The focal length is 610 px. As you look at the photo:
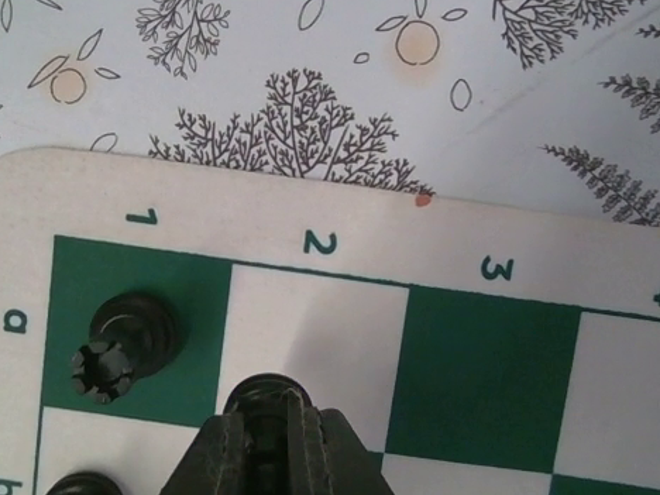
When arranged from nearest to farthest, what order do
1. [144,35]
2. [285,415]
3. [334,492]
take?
[334,492] → [285,415] → [144,35]

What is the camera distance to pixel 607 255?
0.13 metres

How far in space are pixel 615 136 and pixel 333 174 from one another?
0.195 ft

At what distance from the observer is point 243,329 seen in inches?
5.01

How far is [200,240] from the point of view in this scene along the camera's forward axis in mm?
125

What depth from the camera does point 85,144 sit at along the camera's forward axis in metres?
0.12

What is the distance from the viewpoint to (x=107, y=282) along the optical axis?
0.405ft

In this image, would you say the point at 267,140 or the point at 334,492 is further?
the point at 267,140

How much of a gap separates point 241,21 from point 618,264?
9.4cm

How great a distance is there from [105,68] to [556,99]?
0.09m

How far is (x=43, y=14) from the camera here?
117 mm

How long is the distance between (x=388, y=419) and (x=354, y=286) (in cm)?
3.0

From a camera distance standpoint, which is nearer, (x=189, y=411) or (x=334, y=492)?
(x=334, y=492)

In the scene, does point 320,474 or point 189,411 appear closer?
point 320,474

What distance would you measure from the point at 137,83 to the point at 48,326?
0.179 feet

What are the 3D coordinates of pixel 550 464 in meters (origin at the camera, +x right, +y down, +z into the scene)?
(0.047, 0.047, 0.137)

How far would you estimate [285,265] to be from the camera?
12.7cm

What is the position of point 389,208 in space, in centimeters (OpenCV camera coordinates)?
(1.2, -0.8, 12.8)

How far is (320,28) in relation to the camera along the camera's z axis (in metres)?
0.12

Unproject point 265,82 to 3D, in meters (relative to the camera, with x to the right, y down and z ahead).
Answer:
(-0.013, -0.034, 0.123)

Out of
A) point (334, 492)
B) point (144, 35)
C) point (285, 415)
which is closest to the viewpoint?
point (334, 492)

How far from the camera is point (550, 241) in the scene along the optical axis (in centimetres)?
13.2

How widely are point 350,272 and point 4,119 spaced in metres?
0.08
